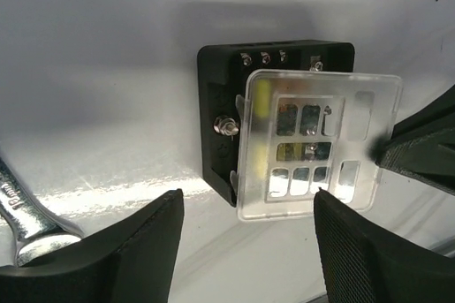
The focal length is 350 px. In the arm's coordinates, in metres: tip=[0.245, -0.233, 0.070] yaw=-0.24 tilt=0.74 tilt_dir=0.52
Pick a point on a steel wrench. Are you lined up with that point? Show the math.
Steel wrench: at (41, 233)
Where the gripper would land if lowered straight down: (177, 147)
Gap right in the image ≈ -0.076 m
Gap up in the image ≈ -0.028 m
Image right, in the arm's axes = (cos(yaw), sin(yaw)) = (cos(-0.24), sin(-0.24)) = (0.971, -0.238)
Image up, in the arm's axes = (-sin(yaw), cos(yaw)) = (0.238, 0.971)
Move = gap right × image right + gap up × image up = -0.076 × (0.971, -0.238) + (-0.028) × (0.238, 0.971) = (-0.080, -0.009) m
Goal = tip + move = (0.245, -0.233) + (-0.080, -0.009) = (0.165, -0.242) m
Distance to move = √((-0.080)² + (-0.009)²) = 0.081 m
Lined up (within 0.02 m)? 0.081 ≥ 0.02, so no
